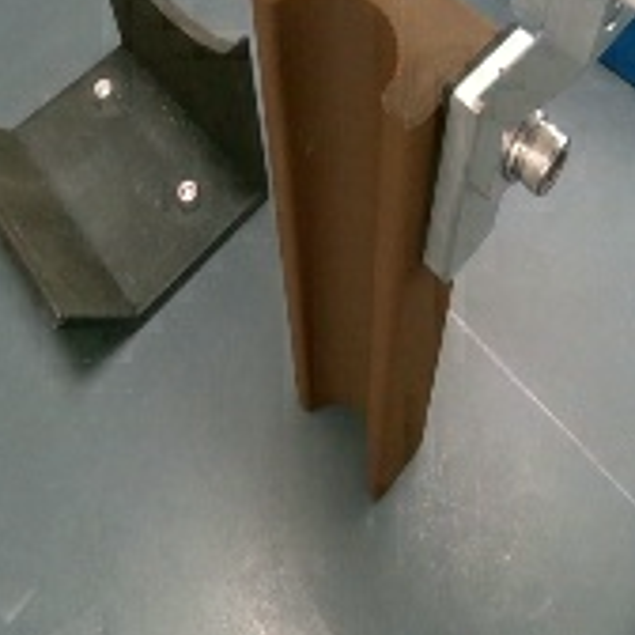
Input: Which is at less depth: the spot at pixel (614, 141) or the spot at pixel (194, 534)?
1) the spot at pixel (614, 141) 2) the spot at pixel (194, 534)
Output: 2)
Input: Which is at less depth: the spot at pixel (107, 413) or the spot at pixel (440, 115)?
1) the spot at pixel (440, 115) 2) the spot at pixel (107, 413)
Output: 1)
Input: Which is at less depth: the spot at pixel (372, 92) or the spot at pixel (221, 323)?
1) the spot at pixel (372, 92) 2) the spot at pixel (221, 323)
Output: 1)
Input: What's the camera's distance to the spot at pixel (621, 281)?
1) 12 cm 2) 26 cm
Output: 2)
Input: How far is it from the spot at pixel (221, 323) over to the spot at pixel (107, 413)?
1) 10 cm 2) 3 cm 3) 6 cm
Output: 3)
Input: Tell me the distance between the spot at pixel (440, 115) and the spot at pixel (372, 92). No need to be exact.
Output: 3 cm.
Input: What is the Euclidean distance between the spot at pixel (194, 534) and the spot at pixel (614, 141)?
1) 158 cm 2) 25 cm 3) 46 cm 4) 85 cm
Output: 2)
